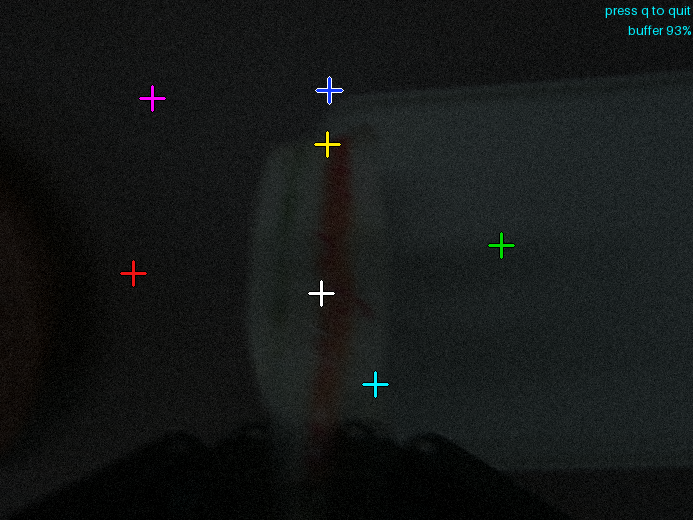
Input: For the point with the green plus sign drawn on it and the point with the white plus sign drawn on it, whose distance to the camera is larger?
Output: The point with the green plus sign drawn on it.
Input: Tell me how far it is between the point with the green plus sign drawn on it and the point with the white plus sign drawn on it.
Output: 18.5 cm.
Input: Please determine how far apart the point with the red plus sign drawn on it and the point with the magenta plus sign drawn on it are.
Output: 12.3 cm.
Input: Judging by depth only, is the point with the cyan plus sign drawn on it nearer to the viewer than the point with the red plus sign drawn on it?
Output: Yes.
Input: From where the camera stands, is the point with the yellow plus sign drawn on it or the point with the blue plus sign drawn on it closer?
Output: The point with the yellow plus sign drawn on it.
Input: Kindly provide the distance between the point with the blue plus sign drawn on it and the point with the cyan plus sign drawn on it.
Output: 21.0 cm.
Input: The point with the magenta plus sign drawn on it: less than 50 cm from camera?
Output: Yes.
